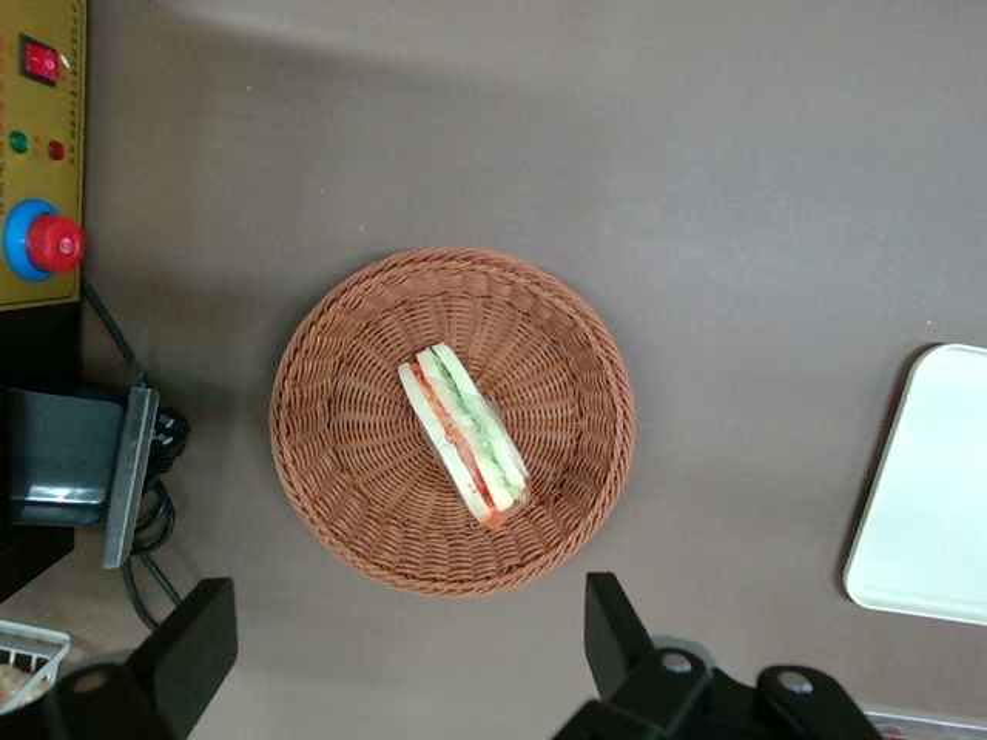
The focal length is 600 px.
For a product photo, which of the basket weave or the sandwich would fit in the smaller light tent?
the sandwich
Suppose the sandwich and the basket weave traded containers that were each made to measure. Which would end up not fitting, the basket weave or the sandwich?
the basket weave
